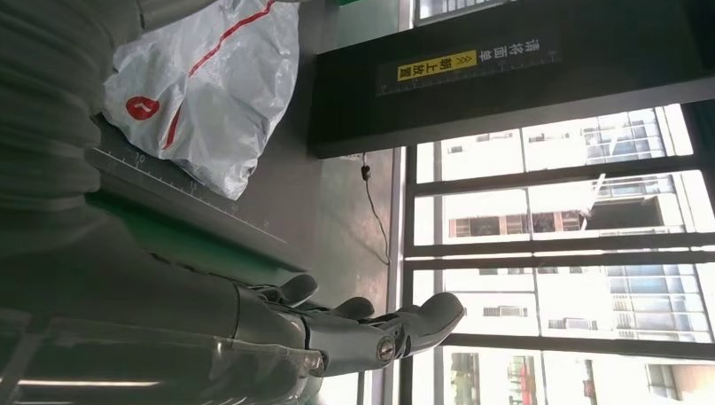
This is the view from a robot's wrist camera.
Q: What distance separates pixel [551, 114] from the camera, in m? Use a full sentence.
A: Relative to the camera, pixel [551, 114] sits at a depth of 0.408 m.
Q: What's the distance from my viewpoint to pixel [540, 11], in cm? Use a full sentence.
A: The estimated depth of pixel [540, 11] from the camera is 44.9 cm.
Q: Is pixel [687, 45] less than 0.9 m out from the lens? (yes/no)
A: Yes
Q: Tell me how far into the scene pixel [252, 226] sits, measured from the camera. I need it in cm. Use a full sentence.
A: Pixel [252, 226] is at a depth of 37.3 cm.
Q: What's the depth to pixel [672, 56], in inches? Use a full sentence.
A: Pixel [672, 56] has a depth from the camera of 14.7 in.
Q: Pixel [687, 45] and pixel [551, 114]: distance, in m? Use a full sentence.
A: A string stretched from pixel [687, 45] to pixel [551, 114] would measure 0.135 m.
